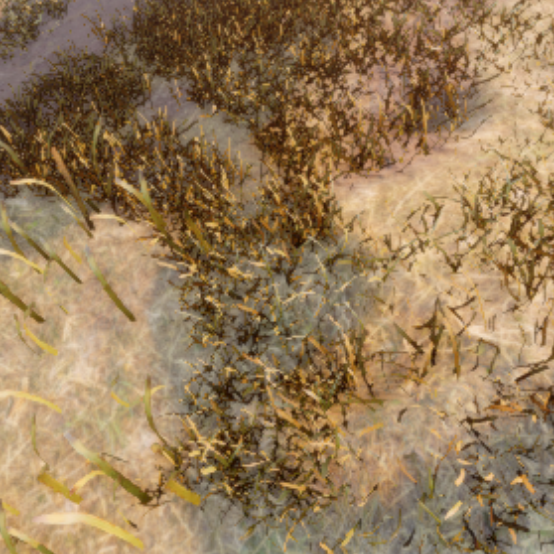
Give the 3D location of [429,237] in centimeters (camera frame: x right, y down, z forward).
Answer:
(131, -34, 565)

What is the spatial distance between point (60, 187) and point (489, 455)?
571 cm

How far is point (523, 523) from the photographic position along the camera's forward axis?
176 inches

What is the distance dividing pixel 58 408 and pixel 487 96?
6002 mm

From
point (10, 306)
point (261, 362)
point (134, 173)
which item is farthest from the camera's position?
point (134, 173)

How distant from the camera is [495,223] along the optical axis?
233 inches

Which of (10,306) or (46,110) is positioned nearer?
(10,306)

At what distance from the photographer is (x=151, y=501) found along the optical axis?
18.5ft

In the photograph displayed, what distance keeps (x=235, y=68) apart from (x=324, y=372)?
510cm

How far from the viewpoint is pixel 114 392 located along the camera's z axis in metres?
6.39

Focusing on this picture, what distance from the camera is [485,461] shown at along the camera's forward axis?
453 cm

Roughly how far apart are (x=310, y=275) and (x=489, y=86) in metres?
3.57

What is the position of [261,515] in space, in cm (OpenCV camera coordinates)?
(-15, 198, 528)

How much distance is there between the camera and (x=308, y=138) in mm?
7451

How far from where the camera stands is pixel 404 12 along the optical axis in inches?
350

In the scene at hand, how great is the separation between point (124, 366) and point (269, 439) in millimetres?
1842

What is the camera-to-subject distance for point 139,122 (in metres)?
8.62

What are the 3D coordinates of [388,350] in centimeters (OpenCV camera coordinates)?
(94, 63, 555)

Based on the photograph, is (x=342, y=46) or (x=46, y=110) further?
(x=46, y=110)

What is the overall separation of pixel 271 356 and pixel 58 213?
3.53 metres

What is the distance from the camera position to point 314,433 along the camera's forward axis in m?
5.26

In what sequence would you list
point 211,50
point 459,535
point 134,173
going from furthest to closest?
point 211,50, point 134,173, point 459,535
